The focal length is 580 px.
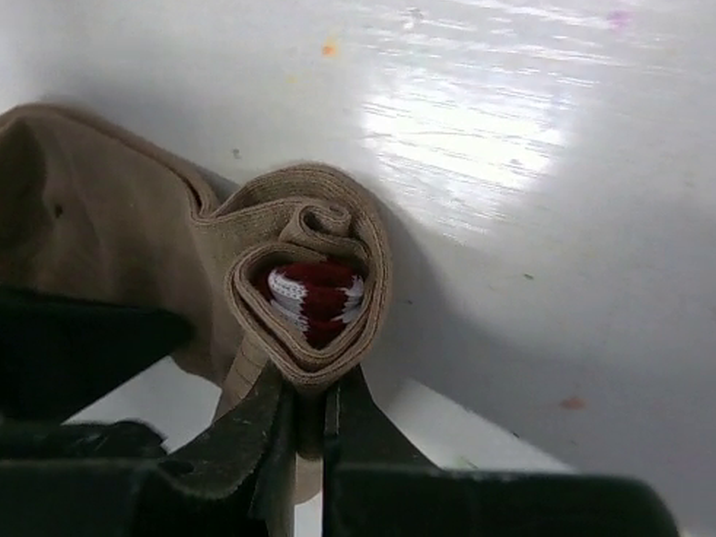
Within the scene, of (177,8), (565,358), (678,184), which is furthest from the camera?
(177,8)

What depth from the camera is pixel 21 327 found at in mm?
180

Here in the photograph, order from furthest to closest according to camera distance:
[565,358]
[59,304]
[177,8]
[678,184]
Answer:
[59,304]
[177,8]
[565,358]
[678,184]

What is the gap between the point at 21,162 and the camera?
0.202m

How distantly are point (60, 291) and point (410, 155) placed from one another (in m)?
0.162

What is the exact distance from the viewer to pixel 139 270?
0.650 ft

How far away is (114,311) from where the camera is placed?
0.183 m

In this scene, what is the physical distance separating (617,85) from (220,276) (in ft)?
0.348

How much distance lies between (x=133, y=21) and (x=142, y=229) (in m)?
0.065

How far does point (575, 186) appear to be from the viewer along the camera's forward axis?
0.106 m

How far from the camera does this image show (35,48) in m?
0.193

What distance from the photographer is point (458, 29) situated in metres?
0.107

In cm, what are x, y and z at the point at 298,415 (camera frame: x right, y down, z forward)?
(-1.2, 2.9, 11.2)

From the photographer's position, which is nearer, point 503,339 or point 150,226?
point 503,339

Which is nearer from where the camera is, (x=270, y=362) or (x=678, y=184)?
(x=678, y=184)

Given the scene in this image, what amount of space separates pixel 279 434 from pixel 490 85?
73mm

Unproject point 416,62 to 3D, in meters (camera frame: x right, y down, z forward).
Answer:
(0.011, -0.040, 0.114)

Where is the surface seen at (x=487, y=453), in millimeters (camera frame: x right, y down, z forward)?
(33, 47, 145)

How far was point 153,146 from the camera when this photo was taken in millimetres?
175

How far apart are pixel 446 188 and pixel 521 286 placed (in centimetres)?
2.6

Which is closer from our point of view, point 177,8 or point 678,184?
point 678,184

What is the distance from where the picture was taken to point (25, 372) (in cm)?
18.8

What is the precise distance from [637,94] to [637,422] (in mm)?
65
